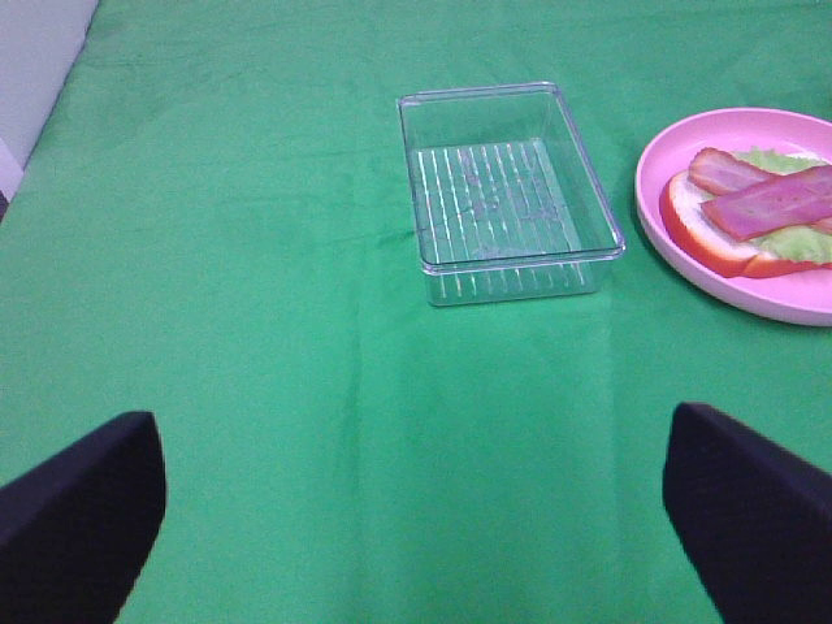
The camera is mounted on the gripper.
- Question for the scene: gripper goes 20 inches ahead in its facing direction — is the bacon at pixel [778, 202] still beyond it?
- No.
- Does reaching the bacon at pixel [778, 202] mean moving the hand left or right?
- Going by the photo, right.
